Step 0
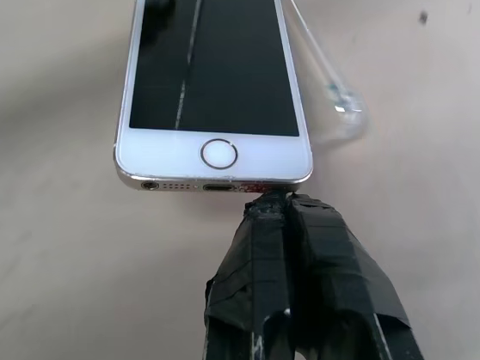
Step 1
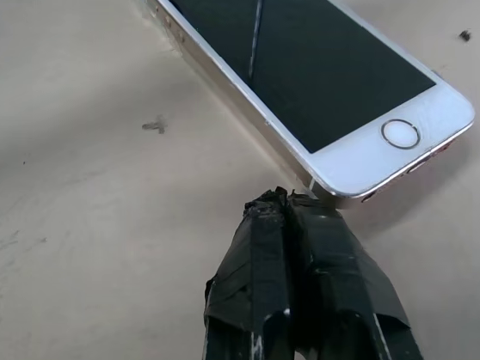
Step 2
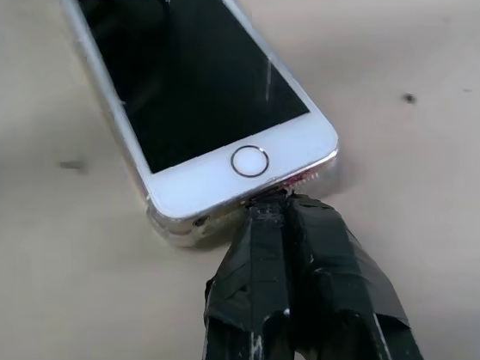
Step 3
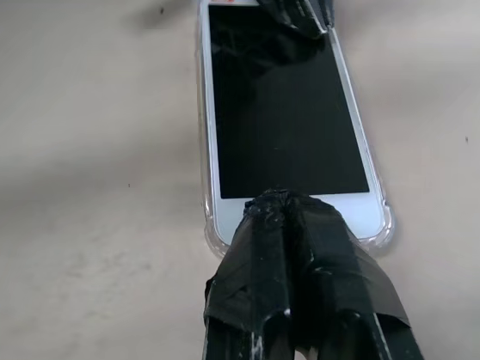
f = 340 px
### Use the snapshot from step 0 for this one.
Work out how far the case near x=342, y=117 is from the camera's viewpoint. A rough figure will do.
around 0.14m

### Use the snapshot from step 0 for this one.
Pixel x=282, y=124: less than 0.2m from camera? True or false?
true

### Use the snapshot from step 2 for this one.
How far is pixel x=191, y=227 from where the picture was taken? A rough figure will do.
around 0.09m

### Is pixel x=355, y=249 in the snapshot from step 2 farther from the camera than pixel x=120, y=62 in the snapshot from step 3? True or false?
false

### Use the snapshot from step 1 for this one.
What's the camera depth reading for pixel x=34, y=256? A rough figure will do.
around 0.11m

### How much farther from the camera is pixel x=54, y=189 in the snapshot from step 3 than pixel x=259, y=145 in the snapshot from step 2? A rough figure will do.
0.02m

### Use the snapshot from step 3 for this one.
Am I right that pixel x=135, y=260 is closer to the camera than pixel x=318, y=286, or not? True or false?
false

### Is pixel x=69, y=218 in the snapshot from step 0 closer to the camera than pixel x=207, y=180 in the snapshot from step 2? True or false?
false

